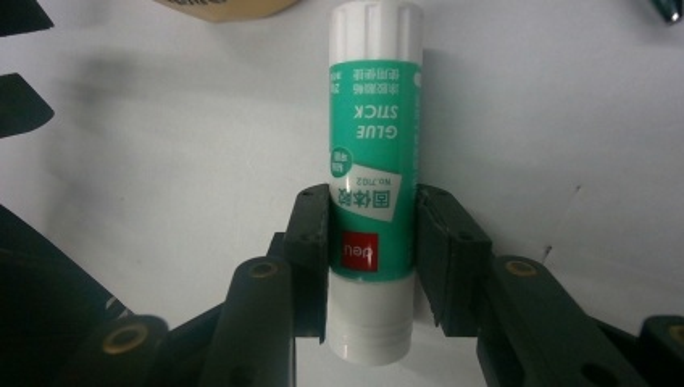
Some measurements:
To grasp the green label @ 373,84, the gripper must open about 0.019 m.
